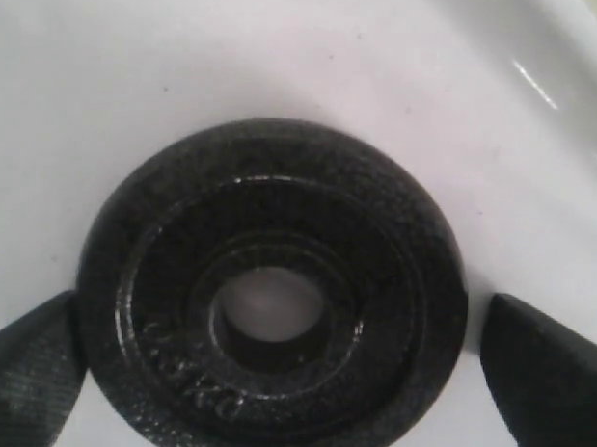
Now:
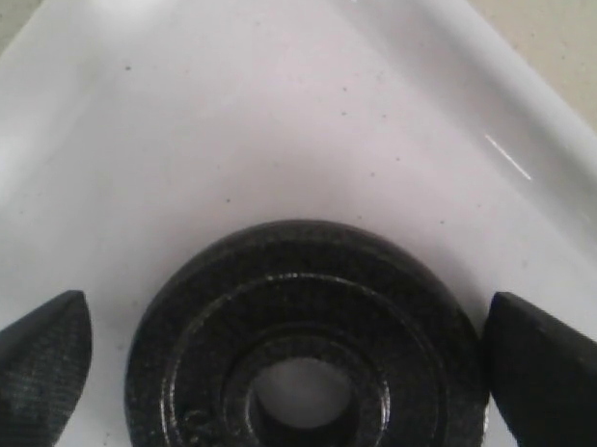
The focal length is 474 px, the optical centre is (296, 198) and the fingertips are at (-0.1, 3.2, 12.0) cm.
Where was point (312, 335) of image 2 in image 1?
[283, 244]
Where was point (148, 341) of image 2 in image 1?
[100, 249]
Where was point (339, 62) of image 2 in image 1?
out of view
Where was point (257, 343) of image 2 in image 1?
[222, 251]
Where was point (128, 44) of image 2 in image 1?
out of view
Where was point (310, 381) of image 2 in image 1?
[279, 292]
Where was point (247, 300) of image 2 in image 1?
[212, 205]
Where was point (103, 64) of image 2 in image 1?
out of view
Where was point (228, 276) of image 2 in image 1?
[190, 177]
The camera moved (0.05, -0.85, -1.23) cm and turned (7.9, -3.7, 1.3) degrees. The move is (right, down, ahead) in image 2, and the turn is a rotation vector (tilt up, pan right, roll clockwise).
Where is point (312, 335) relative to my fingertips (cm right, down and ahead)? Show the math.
Match in image 1: (283, 244)
Lens distortion: small
With the camera's turn undone = (283, 244) rotated by (-7.9, 3.7, -1.3) degrees = (316, 311)
Disparity in y = 311 - 335 = -24 px
Pixels from centre = 311 - 198 = 113 px
Depth = (focal length × move down - pixels from centre × move ahead) / disparity = (474 × (-0.85) - 113 × (-1.23)) / (-24) = (-402.9 - (-138.99)) / (-24) = -263.91 / (-24) = 11.0 cm
Right of the camera = (x - centre x) × depth / focal length = (312 - 296) × 11.0 / 474 = 0.4 cm
Down from the camera = (y - centre y) × depth / focal length = (335 - 198) × 11.0 / 474 = 3.2 cm
From the fingertips = (right, down, depth) - fingertips = (0.4, 3.2, 11.0) - (-0.1, 3.2, 12.0) = (0.5, 0.0, -1.0) cm
If I closed now, would that point be between the fingertips? yes
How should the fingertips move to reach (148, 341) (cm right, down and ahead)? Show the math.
Match in image 1: (100, 249)
Lens distortion: small
With the camera's turn undone = (100, 249) rotated by (-7.9, 3.7, -1.3) degrees = (133, 319)
Disparity in y = 319 - 341 = -22 px
Pixels from centre = 319 - 198 = 121 px
Depth = (focal length × move down - pixels from centre × move ahead) / disparity = (474 × (-0.85) - 121 × (-1.23)) / (-22) = (-402.9 - (-148.83)) / (-22) = -254.07 / (-22) = 11.5 cm
Right of the camera = (x - centre x) × depth / focal length = (148 - 296) × 11.5 / 474 = -3.6 cm
Down from the camera = (y - centre y) × depth / focal length = (341 - 198) × 11.5 / 474 = 3.5 cm
From the fingertips = (right, down, depth) - fingertips = (-3.6, 3.5, 11.5) - (-0.1, 3.2, 12.0) = (-3.5, 0.3, -0.5) cm
If I closed now, would that point be between the fingertips? maybe
